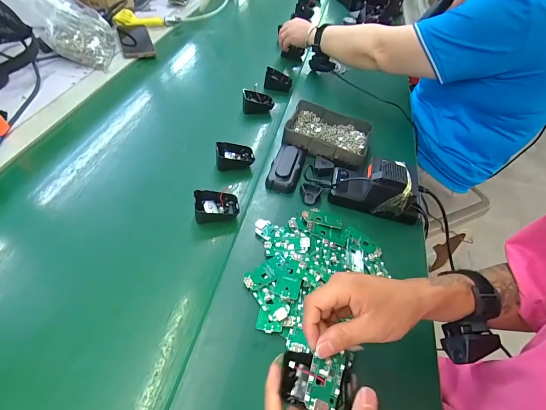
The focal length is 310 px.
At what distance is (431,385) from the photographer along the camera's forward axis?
1.227ft

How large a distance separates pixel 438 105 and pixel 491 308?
20.62 inches

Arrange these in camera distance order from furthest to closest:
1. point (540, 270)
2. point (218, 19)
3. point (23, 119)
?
point (218, 19)
point (23, 119)
point (540, 270)

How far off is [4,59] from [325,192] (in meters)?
0.772

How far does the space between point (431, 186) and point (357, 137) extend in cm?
29.0

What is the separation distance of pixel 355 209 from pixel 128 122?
471 millimetres

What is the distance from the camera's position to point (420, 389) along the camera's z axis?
37.3 centimetres

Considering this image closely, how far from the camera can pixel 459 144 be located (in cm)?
68.8

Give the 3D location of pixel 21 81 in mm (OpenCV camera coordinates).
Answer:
(-533, -261, 661)

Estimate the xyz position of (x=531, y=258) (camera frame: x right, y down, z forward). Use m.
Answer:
(0.301, 0.062, 0.352)

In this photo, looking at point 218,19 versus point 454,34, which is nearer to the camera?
point 454,34

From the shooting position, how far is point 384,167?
1.582 feet

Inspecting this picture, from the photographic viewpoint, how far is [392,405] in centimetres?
36.4

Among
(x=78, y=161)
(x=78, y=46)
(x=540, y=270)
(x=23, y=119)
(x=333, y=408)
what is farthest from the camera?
(x=78, y=46)

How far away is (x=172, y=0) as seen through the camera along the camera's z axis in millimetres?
1003

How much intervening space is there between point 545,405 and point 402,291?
0.125 metres

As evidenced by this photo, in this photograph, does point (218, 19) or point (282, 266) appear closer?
point (282, 266)

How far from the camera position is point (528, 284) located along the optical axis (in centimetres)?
34.5

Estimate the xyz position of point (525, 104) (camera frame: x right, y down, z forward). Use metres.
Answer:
(0.509, -0.203, 0.606)

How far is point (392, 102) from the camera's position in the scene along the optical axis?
743 mm

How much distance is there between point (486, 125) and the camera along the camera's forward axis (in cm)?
65.4

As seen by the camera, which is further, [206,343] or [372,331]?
[206,343]

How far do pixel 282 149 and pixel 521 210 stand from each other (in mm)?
1762
